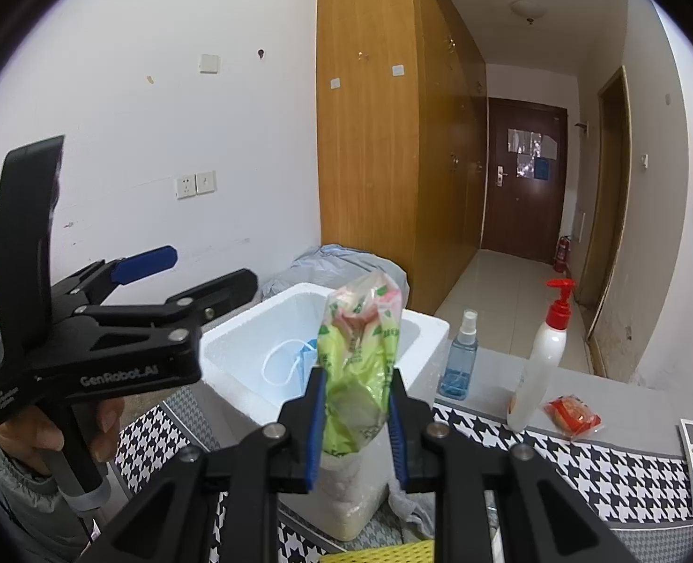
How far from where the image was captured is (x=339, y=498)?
0.138 m

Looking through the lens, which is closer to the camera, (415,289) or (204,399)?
(204,399)

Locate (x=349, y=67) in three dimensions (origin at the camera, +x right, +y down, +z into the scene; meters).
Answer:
(0.005, -1.128, 1.197)

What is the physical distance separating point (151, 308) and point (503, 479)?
5.59 inches

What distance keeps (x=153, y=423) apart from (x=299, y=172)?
1.362 metres

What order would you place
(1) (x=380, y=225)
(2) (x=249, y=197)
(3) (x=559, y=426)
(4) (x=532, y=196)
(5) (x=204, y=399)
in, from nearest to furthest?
(5) (x=204, y=399) → (3) (x=559, y=426) → (2) (x=249, y=197) → (1) (x=380, y=225) → (4) (x=532, y=196)

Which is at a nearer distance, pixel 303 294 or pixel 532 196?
pixel 303 294

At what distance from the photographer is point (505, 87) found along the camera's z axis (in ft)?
8.424

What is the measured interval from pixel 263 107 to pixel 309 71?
41.7 cm

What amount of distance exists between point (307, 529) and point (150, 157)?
1.118 meters

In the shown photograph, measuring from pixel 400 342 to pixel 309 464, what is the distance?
0.202m

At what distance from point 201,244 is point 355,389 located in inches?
44.75

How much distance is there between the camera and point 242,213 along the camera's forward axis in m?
1.197

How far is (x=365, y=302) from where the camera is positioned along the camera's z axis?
0.134m

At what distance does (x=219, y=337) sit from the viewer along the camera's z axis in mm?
233

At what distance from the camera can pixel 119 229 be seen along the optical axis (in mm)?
747

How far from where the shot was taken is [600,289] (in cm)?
184.3

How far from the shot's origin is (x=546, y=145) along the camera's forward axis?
8.432 ft

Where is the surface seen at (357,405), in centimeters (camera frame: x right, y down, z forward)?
(0.4, 4.9, 10.7)

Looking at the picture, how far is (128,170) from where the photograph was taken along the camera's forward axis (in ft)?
2.360

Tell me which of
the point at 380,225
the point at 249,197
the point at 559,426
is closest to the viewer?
the point at 559,426

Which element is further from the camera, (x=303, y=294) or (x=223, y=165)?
(x=223, y=165)

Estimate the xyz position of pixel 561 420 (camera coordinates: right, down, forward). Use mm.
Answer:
(288, 181, 269)
